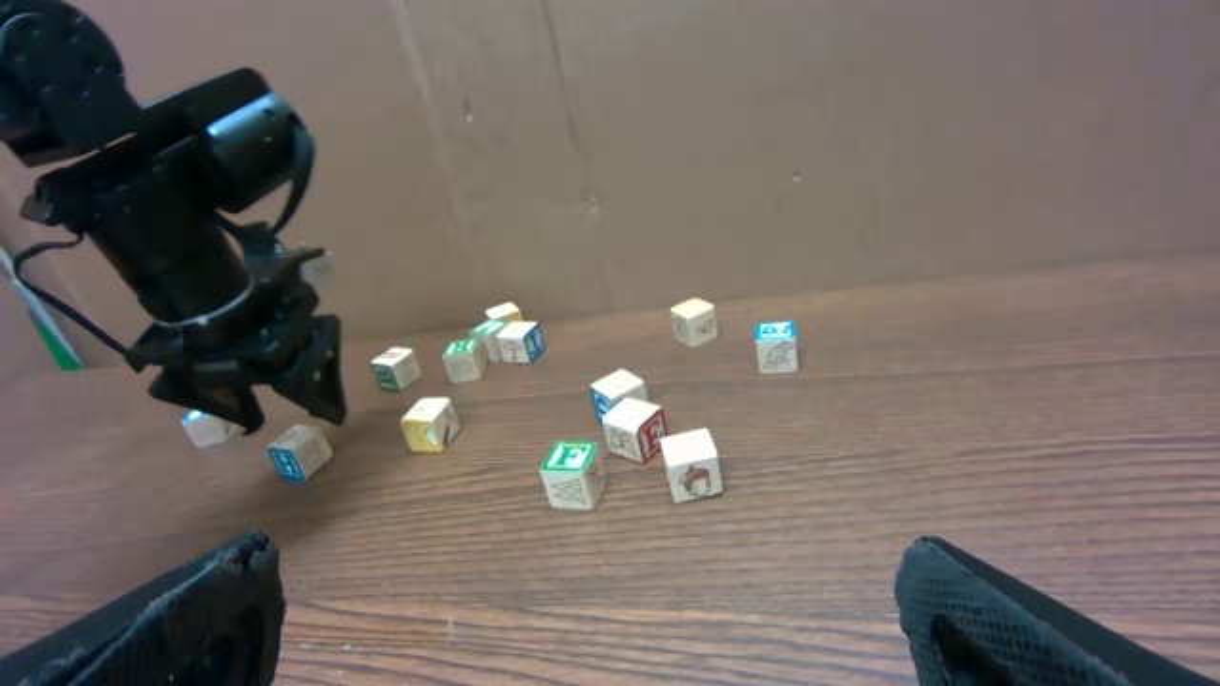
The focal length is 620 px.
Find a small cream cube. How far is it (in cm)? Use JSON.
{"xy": [692, 315], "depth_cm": 54.1}
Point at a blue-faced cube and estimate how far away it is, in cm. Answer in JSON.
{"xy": [772, 332], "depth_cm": 47.9}
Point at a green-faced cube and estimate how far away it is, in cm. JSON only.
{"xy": [464, 355], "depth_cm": 57.1}
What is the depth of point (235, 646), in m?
0.08
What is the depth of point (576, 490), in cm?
38.2
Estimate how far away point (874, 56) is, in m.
0.51
